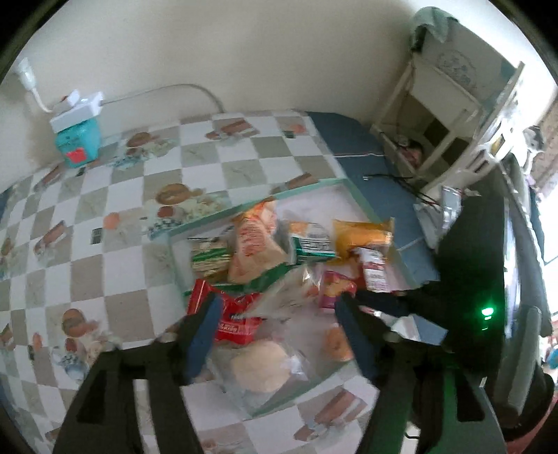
Q: Does the spot at (258, 77) lie farther from the camera than the spot at (202, 285)?
(A) Yes
(B) No
A: A
Q: Tell me if the spot at (192, 336) is farther away than the spot at (384, 289).
(A) Yes
(B) No
A: B
Q: ok so the spot at (442, 149) and the spot at (436, 298), which one is further away from the camera in this shot
(A) the spot at (442, 149)
(B) the spot at (436, 298)
A: A
Q: Using depth, how far is the spot at (192, 336) from the spot at (202, 285)?
(A) 0.170 m
(B) 0.098 m
A: B
Q: How far does the camera sit from the spot at (414, 218)?
(A) 0.780 m
(B) 0.388 m
A: B
Q: Distance between the spot at (384, 289) and the spot at (436, 298) please
(A) 0.088 m
(B) 0.041 m
A: A
